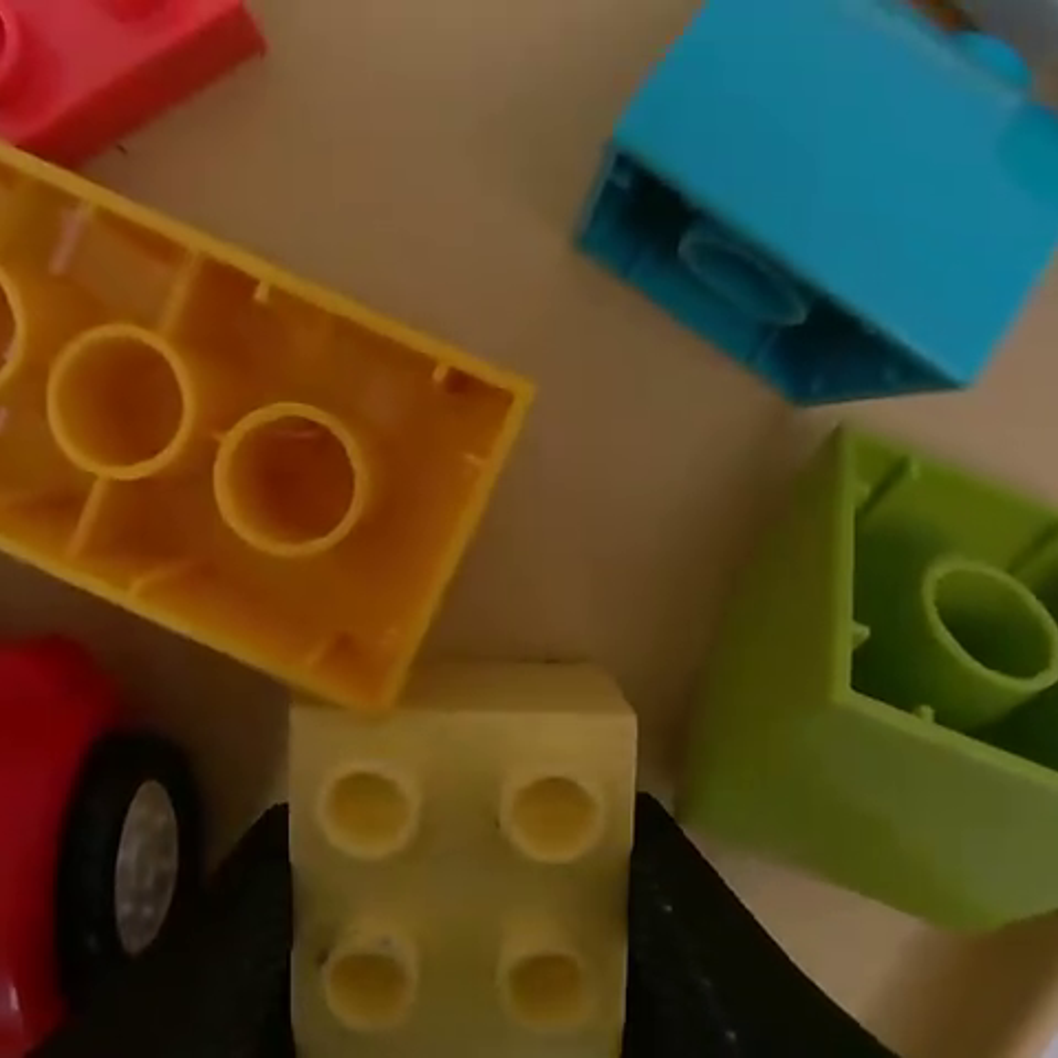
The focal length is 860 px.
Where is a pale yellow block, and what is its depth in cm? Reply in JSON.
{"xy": [463, 882], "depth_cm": 7.8}
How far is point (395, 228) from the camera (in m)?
0.096
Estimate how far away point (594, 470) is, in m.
0.098
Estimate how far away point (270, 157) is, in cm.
9.6
